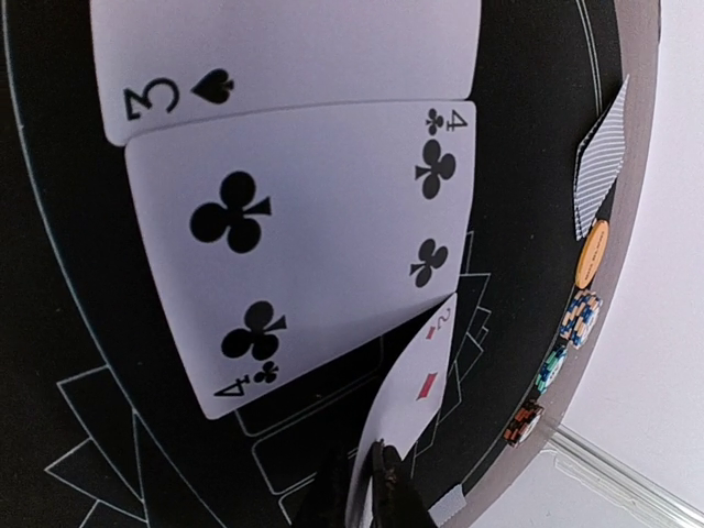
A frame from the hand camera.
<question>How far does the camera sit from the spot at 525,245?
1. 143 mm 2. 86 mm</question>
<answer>1.</answer>
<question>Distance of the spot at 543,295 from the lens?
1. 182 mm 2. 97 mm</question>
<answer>1.</answer>
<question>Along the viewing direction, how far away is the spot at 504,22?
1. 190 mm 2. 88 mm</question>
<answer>2.</answer>
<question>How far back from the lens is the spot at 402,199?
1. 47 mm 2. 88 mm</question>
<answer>2.</answer>
